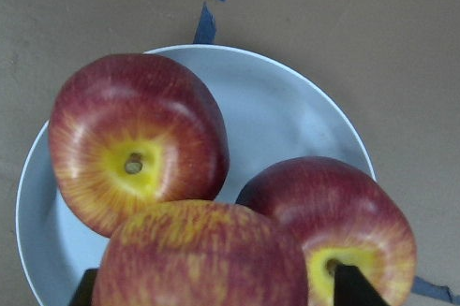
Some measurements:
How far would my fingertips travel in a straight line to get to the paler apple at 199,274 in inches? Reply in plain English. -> The paler apple at 199,274 lies roughly 1.8 inches from the fingertips.
